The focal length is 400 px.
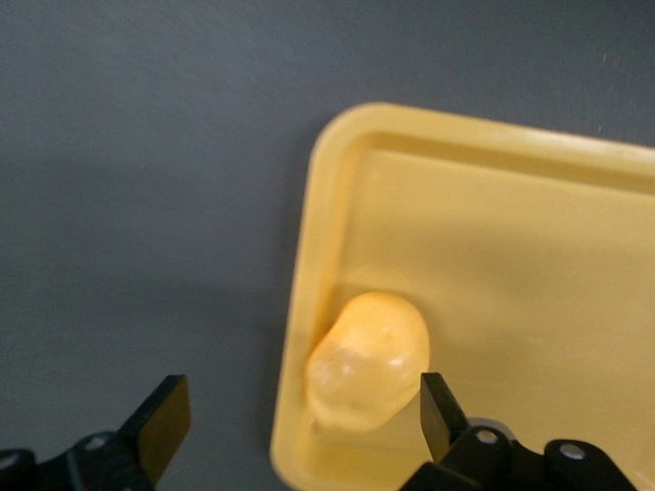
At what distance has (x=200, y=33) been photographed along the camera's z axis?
0.228 metres

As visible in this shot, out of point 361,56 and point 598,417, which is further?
point 598,417

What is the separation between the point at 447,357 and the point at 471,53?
0.192 meters

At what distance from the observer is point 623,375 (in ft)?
0.892

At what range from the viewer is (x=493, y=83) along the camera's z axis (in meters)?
0.228

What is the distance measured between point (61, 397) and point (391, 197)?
288mm

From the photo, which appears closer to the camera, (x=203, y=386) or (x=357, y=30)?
(x=357, y=30)

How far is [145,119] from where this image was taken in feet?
0.794

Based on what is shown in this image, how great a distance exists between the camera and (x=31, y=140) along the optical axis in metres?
0.249

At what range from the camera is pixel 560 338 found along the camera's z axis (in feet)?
0.873

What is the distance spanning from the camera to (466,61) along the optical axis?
226mm

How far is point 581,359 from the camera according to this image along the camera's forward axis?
0.270 metres

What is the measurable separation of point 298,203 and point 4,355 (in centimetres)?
25.0

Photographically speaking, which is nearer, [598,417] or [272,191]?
[272,191]

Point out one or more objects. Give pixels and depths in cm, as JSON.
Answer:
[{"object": "potato", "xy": [368, 358], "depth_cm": 22.4}, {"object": "tray", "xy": [532, 246], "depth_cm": 25.0}]

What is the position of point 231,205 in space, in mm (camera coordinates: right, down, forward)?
(-63, -29, 254)

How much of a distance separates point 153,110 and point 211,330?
0.149 meters

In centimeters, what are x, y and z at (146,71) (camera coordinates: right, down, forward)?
(-11.0, -10.7, 23.5)
